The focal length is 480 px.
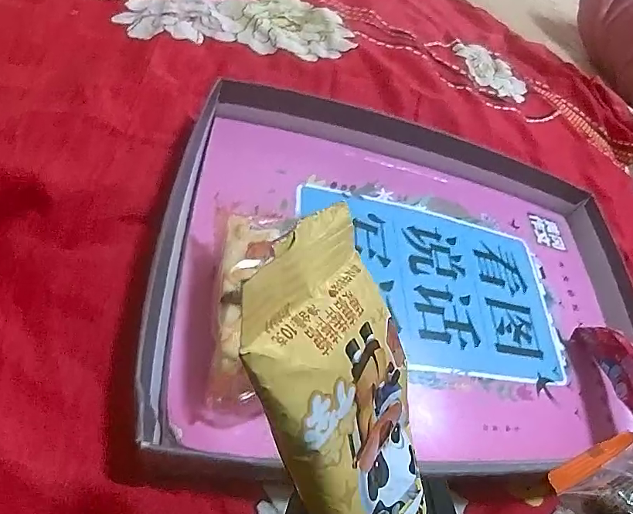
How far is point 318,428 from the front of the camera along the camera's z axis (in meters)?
0.064

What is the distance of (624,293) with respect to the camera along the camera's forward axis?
0.973 feet

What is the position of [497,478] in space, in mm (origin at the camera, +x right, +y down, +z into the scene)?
(78, 94, 180)

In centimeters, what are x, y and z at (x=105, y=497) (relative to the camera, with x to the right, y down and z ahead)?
(-8.1, 8.3, 14.8)

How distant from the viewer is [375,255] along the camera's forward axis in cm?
26.5

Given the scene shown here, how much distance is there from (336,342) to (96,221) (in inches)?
7.49

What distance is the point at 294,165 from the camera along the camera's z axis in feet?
0.956

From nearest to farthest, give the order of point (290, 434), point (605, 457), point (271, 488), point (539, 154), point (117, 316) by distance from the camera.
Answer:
point (290, 434) < point (605, 457) < point (271, 488) < point (117, 316) < point (539, 154)

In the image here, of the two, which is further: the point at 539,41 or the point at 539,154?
the point at 539,41

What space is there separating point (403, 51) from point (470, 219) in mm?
206

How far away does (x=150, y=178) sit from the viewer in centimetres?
24.7

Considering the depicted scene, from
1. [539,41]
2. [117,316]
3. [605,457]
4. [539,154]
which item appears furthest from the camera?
[539,41]

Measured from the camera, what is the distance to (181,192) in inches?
8.85

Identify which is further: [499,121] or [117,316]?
[499,121]

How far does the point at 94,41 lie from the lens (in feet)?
1.016

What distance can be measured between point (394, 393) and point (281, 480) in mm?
106

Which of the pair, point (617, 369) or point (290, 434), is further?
point (617, 369)

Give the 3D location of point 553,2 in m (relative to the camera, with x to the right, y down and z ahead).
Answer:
(0.541, -0.669, 0.959)

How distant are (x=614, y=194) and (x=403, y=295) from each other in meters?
0.322

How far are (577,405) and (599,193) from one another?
254 millimetres

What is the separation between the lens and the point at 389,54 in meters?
0.413

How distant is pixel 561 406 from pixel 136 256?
245 millimetres

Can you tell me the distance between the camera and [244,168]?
27.7 cm
